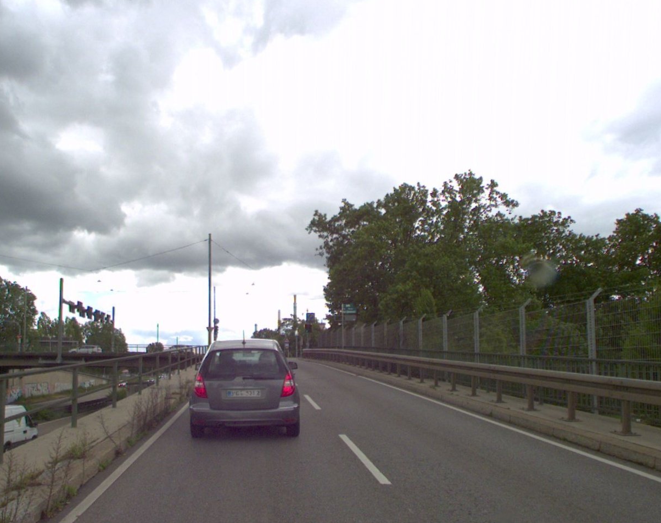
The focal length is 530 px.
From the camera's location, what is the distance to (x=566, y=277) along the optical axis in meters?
58.6

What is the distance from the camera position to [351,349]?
1259 inches

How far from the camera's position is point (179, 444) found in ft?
24.0

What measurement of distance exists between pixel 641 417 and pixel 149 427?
309 inches

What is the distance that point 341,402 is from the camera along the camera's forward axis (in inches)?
498

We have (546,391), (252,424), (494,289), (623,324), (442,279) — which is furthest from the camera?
(494,289)

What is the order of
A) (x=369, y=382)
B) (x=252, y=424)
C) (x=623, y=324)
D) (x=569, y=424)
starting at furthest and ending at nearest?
(x=369, y=382) → (x=623, y=324) → (x=569, y=424) → (x=252, y=424)

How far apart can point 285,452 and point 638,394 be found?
15.9 ft

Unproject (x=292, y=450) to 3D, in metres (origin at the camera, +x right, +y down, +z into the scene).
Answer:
(-0.53, 2.58, 7.13)

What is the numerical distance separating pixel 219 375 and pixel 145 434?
164 centimetres

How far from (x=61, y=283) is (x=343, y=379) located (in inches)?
1701

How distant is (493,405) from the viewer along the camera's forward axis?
11.1 m

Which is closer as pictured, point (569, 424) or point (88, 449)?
point (88, 449)

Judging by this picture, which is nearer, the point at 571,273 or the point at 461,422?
the point at 461,422

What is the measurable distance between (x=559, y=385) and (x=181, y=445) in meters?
6.45

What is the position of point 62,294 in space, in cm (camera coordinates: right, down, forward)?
(-2791, 326, 5211)

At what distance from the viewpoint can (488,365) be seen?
1230 cm

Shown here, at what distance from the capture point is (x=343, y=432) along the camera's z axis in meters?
8.50

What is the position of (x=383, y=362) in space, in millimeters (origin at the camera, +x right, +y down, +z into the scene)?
(2310, 4581, 24447)

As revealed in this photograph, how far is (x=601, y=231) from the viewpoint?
60.1 m

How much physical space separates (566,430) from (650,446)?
1.36 m

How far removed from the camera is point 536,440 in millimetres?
8214

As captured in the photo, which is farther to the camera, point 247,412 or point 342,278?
point 342,278
